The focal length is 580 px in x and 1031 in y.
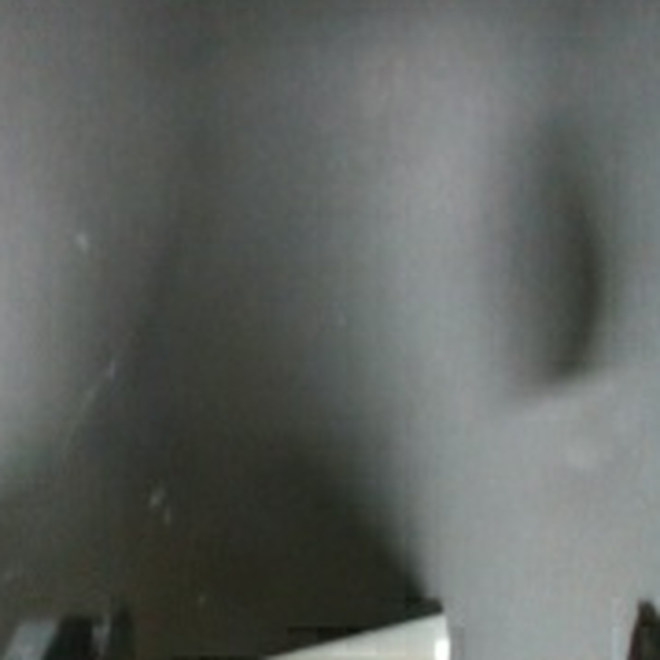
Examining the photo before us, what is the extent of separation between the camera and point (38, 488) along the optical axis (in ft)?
0.30

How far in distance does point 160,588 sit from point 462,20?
0.07 meters

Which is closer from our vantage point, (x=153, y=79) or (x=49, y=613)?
(x=153, y=79)

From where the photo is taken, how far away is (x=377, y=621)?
10.8cm

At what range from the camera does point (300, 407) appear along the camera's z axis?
0.09 metres

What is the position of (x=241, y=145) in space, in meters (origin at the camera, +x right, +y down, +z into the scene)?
(-0.011, -0.013, 0.074)

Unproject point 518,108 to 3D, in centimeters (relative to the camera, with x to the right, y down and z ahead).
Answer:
(2.4, -1.6, 7.5)

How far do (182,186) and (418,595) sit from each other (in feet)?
0.20

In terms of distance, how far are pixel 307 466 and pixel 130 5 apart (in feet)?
0.15

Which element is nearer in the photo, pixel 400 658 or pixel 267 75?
pixel 267 75

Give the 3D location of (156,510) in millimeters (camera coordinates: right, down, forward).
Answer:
(-28, 16, 94)

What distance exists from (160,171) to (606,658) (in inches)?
4.05

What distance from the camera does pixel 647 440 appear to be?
9.7 cm

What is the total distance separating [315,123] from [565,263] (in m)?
0.04

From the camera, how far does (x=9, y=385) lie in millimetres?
83

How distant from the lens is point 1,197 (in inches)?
2.90

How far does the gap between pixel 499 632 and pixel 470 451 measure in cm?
3.0

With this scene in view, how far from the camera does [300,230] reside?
78mm

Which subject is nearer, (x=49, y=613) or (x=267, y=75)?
(x=267, y=75)

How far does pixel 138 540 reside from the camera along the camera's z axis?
0.314 feet

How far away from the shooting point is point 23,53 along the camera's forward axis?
0.223 ft
